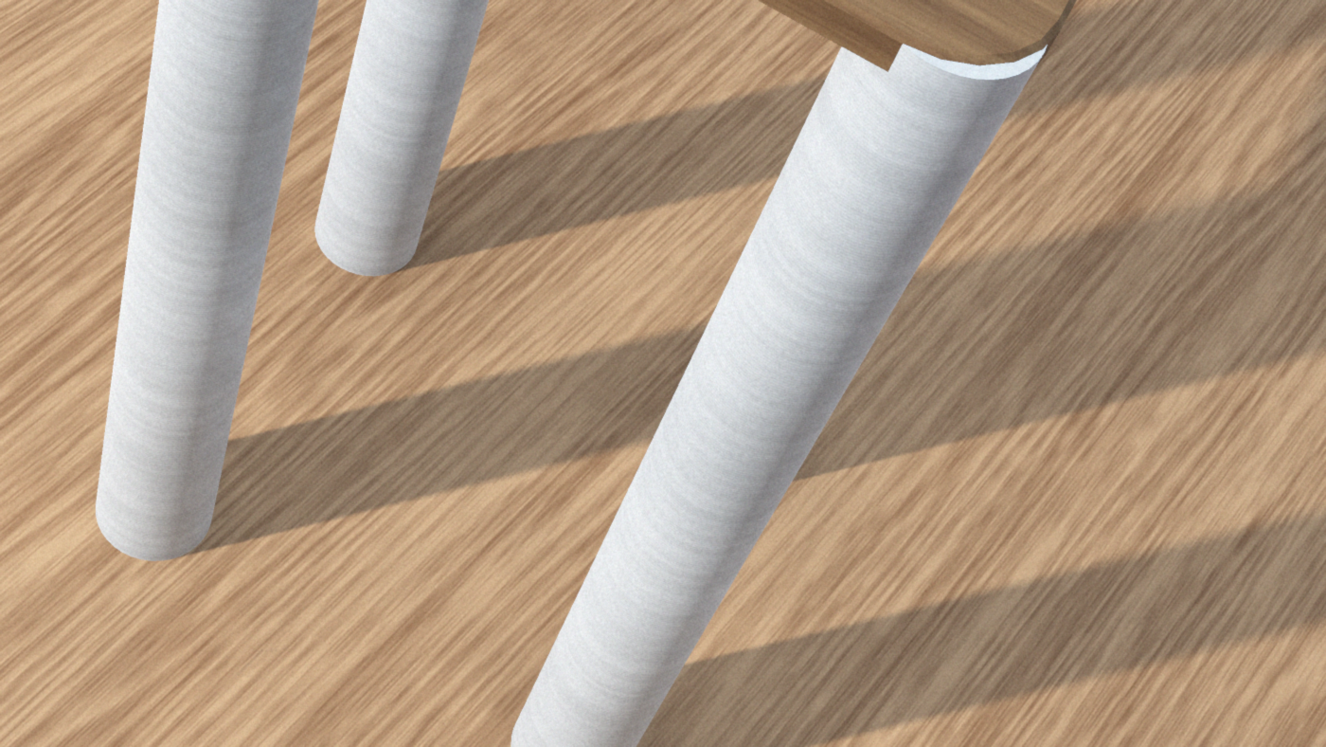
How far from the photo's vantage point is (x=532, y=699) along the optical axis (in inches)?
19.93

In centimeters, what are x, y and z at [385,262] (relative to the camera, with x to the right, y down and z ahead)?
(-6.8, -2.7, 58.1)

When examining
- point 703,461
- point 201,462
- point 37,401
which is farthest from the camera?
point 37,401

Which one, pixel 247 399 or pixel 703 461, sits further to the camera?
pixel 247 399

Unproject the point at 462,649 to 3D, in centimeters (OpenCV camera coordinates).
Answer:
(-4.5, 6.2, 53.4)

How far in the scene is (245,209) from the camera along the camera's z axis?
425 mm

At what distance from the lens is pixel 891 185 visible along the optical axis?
1.122ft

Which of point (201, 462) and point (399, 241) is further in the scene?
point (399, 241)

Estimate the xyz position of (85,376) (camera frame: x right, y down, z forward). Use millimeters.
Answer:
(-134, 1, 548)

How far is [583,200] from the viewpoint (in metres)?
0.615

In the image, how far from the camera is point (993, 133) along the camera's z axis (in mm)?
339

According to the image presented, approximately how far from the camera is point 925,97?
327mm

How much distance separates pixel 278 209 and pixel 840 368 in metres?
0.243

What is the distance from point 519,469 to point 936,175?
24.1cm

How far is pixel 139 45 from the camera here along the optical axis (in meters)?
0.605

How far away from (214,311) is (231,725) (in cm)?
10.7

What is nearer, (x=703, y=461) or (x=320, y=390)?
(x=703, y=461)

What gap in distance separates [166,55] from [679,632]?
14.7 cm

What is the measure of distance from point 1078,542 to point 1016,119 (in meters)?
0.138

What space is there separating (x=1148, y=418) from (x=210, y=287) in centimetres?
28.1

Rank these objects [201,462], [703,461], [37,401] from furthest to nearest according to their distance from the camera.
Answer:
[37,401], [201,462], [703,461]

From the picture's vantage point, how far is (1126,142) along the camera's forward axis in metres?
0.678

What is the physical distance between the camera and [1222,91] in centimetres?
70.0
